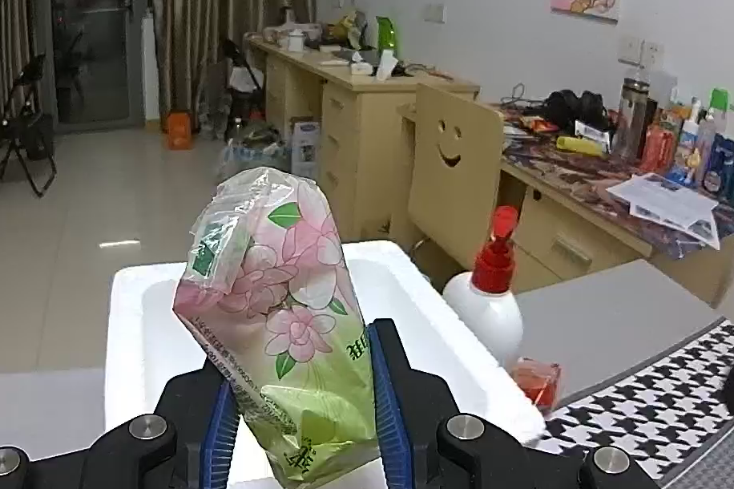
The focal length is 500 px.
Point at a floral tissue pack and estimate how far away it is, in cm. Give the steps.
Location: (285, 313)
Edge pixels: (205, 353), (359, 305)
Size in the image = √((359 - 205)² + (353 - 305)²) = 161 px
Real size ≈ 3.5 cm
Distance from the camera = focal length × real size / size in the image = 500 × 3.5 / 161 = 10.9 cm
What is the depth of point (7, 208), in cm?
235.6
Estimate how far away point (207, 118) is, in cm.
341.2
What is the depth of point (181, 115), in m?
3.238
